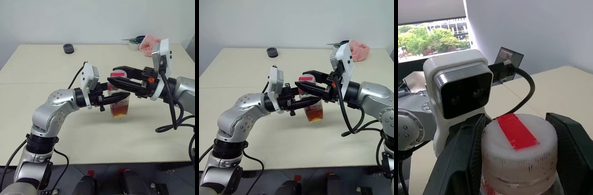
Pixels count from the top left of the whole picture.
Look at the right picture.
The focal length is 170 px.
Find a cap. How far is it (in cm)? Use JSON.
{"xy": [516, 150], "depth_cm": 7.2}
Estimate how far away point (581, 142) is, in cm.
6.7
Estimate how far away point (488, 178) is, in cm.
8.1
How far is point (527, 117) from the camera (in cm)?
9.2
